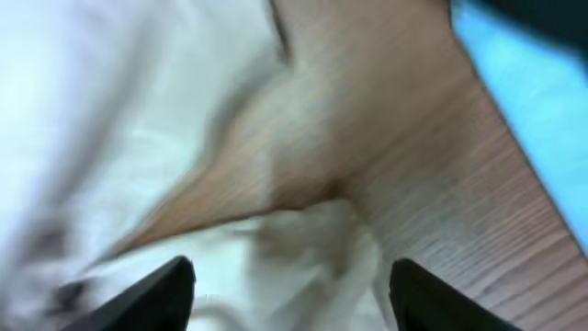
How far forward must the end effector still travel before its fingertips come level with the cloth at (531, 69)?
8.3 cm from the fingertips.
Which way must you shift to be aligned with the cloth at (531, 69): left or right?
Right, I think.
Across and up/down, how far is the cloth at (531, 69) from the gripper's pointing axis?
Shift 12.0 cm to the right and 5.3 cm up.
